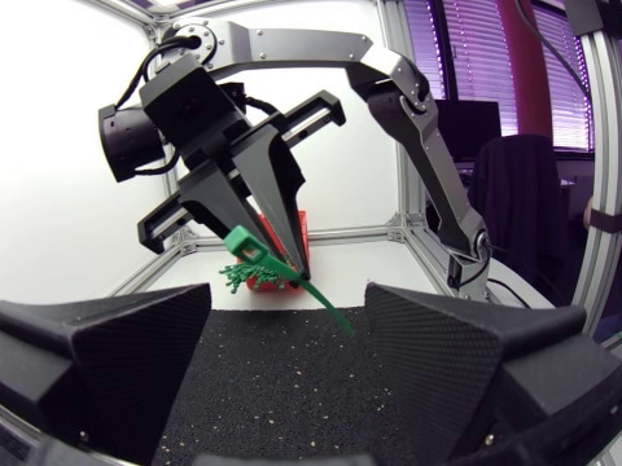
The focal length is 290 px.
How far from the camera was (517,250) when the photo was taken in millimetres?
964

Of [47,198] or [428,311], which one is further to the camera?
[47,198]

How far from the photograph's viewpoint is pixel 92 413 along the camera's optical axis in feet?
0.125

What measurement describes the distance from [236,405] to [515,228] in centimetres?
110.4

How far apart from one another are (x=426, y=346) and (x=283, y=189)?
0.377 feet

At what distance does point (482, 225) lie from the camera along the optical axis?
0.431 m

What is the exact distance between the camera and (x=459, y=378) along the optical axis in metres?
0.050

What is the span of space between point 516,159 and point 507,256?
0.375m

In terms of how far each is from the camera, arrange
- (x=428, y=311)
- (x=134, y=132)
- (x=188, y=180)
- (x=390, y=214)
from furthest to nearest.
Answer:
(x=390, y=214)
(x=134, y=132)
(x=188, y=180)
(x=428, y=311)

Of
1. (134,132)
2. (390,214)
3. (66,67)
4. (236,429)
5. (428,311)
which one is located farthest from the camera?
(390,214)

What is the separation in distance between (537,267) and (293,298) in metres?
1.075

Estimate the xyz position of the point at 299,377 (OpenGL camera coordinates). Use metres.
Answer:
(-0.012, -0.198, -0.368)

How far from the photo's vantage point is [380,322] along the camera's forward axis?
94 mm

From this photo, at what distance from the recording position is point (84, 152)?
19.11 inches

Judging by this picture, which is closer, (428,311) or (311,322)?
(428,311)

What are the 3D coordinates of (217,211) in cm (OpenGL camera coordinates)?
(-5.0, 1.1, -15.0)

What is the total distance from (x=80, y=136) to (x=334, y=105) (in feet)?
1.971

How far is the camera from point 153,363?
0.210 feet

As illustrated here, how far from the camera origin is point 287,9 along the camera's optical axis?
670 mm

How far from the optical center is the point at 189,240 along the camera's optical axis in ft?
2.905

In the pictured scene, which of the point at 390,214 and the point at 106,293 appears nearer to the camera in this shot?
the point at 106,293

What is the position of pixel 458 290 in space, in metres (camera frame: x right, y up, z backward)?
(0.263, -0.106, -0.473)

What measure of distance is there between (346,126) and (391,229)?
328 millimetres
